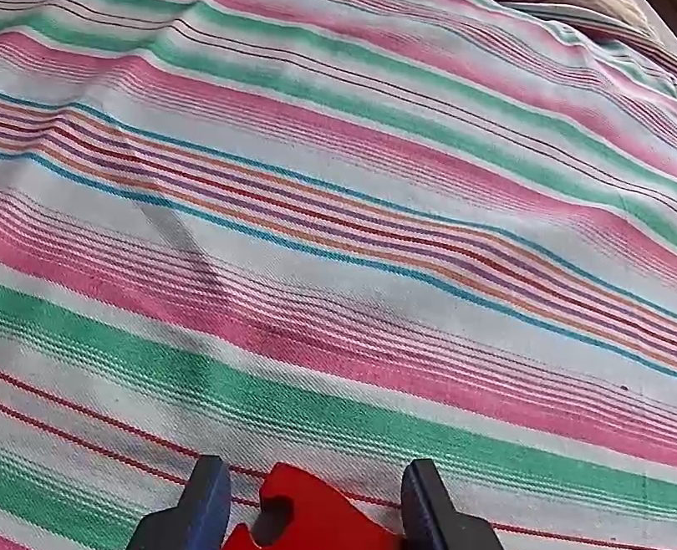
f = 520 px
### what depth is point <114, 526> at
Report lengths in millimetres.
99 millimetres

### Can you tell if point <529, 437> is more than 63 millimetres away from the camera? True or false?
true

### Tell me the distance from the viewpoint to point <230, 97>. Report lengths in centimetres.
19.6 centimetres

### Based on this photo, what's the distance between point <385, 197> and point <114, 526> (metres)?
0.136 metres

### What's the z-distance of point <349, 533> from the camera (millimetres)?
98 millimetres

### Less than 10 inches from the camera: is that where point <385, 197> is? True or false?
true

